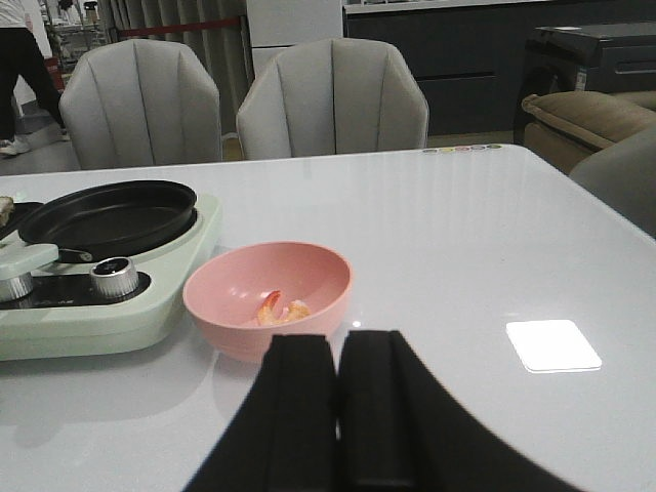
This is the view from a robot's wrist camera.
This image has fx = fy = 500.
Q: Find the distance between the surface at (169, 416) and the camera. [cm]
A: 35.3 cm
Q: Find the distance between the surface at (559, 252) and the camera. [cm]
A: 53.0 cm
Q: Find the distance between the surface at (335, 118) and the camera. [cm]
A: 133.5 cm
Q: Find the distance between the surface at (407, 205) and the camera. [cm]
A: 67.0 cm
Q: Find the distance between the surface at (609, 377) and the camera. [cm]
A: 36.0 cm
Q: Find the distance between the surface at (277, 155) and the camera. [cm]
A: 130.2 cm
